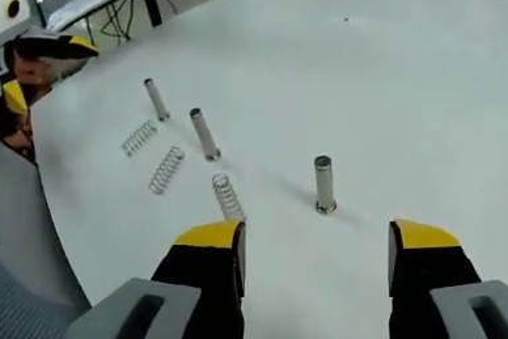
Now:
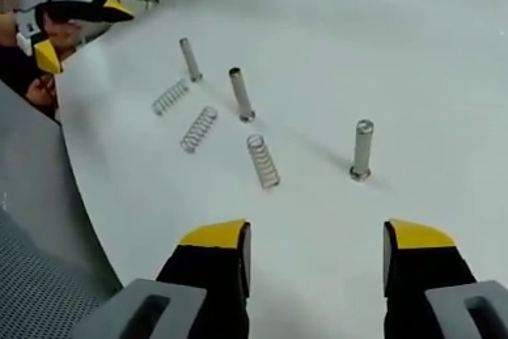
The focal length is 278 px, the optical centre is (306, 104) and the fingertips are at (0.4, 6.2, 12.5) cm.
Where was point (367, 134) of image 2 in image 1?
[326, 170]
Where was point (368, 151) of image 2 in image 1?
[331, 185]
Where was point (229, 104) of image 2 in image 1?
[195, 143]
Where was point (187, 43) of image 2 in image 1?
[152, 84]
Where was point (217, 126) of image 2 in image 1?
[184, 166]
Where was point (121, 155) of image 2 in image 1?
[94, 197]
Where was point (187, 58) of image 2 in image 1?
[153, 98]
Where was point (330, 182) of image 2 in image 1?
[296, 218]
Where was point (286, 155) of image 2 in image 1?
[251, 193]
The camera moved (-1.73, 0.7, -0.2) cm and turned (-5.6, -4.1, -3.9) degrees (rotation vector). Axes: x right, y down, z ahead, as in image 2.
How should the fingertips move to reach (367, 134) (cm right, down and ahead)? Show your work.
Same point in image 1: (326, 170)
Lens distortion: small
Without the rotation = (326, 170) rotated by (5.6, 4.1, 3.9) degrees = (342, 144)
Parallax in x = 342 - 367 = -25 px
Pixels from centre = 342 - 306 = 36 px
Depth = (focal length * move right - pixels from centre * move ahead) / parallax = (278 * (-1.73) - 36 * (-0.2)) / (-25) = (-480.94 - (-7.2)) / (-25) = -473.74 / (-25) = 18.9 cm
Right of the camera = (x - centre x) * depth / focal length = (367 - 306) * 18.9 / 278 = 4.1 cm
Down from the camera = (y - centre y) * depth / focal length = (134 - 104) * 18.9 / 278 = 2.0 cm
From the fingertips = (right, down, depth) - fingertips = (4.1, 2.0, 18.9) - (0.4, 6.2, 12.5) = (3.7, -4.2, 6.4) cm
Would the fingertips close on that exact spot? no
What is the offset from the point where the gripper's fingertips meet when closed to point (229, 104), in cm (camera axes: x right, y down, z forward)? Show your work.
Same point in image 1: (195, 143)
Lens distortion: too large to triangulate
Depth ≈ 29.8 cm
Right of the camera ≈ -8.5 cm
Down from the camera ≈ -0.1 cm
From the fingertips = (right, down, depth) - fingertips = (-8.5, -0.1, 29.8) - (0.4, 6.2, 12.5) = (-8.9, -6.3, 17.3) cm
Would the fingertips close on that exact spot? no
